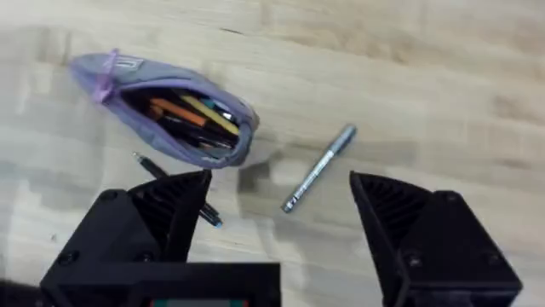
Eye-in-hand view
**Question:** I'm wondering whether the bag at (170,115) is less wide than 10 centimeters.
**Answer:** Yes

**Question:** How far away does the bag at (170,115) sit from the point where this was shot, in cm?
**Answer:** 37.8 centimeters, roughly.

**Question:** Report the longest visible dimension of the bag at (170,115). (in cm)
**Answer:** My estimate is 22.4 centimeters.

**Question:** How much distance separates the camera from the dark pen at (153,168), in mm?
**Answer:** I'd estimate 405 millimeters.

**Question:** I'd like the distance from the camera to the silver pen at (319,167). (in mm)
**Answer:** Maybe 397 millimeters.

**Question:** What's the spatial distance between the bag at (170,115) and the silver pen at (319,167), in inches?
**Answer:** roughly 7.7 inches

